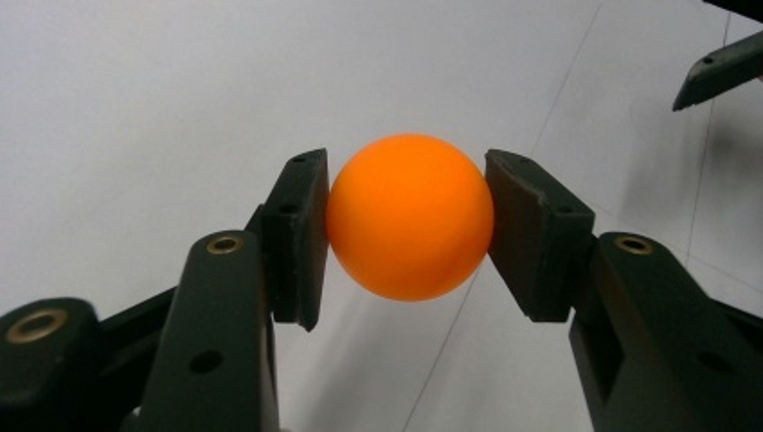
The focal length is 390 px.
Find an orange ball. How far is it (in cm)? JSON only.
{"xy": [409, 216], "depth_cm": 8.3}
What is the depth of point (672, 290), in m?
0.063
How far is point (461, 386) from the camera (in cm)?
15.4
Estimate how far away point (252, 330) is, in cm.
5.6
